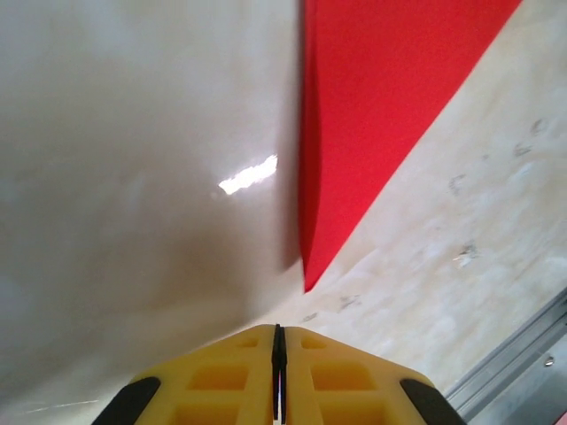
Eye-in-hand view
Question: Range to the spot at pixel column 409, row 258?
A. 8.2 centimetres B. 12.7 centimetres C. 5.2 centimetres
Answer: B. 12.7 centimetres

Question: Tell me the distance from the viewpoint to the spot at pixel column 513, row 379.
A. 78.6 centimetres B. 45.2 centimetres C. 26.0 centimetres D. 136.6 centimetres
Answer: C. 26.0 centimetres

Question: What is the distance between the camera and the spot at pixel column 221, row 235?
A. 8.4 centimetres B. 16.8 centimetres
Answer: A. 8.4 centimetres

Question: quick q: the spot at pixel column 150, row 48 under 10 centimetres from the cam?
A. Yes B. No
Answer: A. Yes

